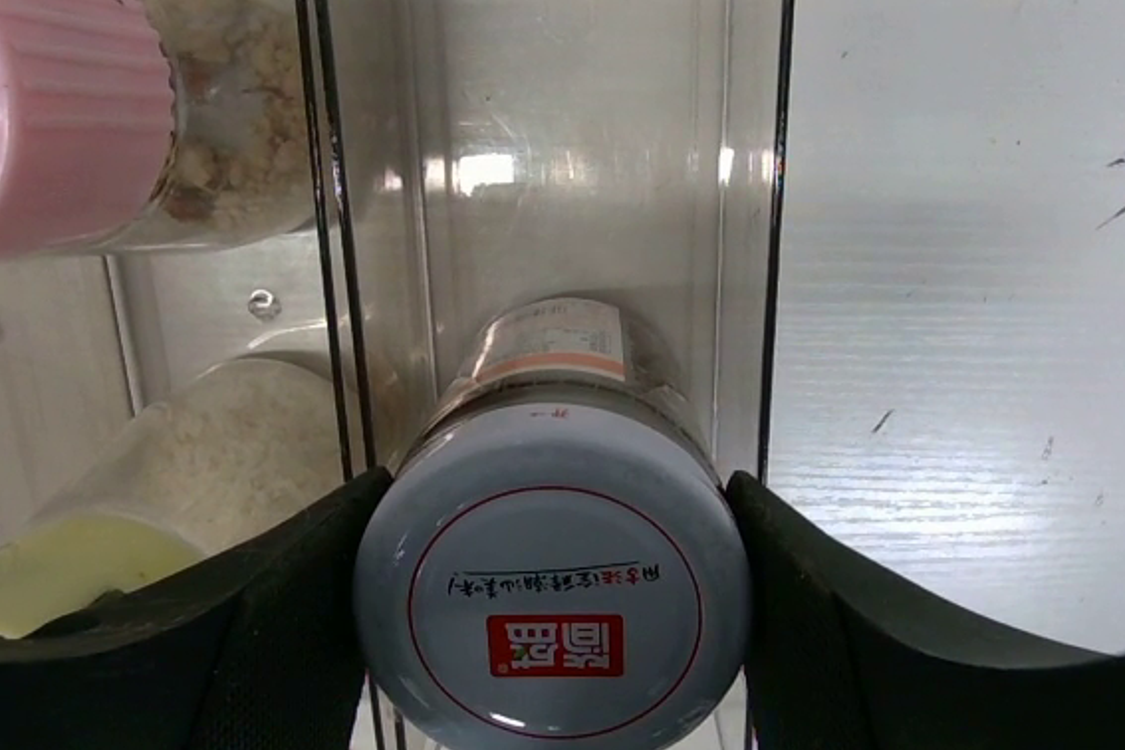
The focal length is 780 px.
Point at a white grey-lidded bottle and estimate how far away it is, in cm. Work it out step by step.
Pixel: (552, 566)
Opposite edges: (411, 455), (743, 655)
Size in pixels = √((743 − 411)² + (655 − 455)²) = 388 px
Real size ≈ 5.8 cm
Distance from the camera = focal length × real size ÷ size in pixels = 780 × 5.8 ÷ 388 = 11.7 cm
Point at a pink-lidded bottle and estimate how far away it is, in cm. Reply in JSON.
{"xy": [120, 84], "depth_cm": 9.8}
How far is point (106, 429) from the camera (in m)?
0.211
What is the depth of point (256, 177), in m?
0.160
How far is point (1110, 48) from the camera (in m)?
0.179
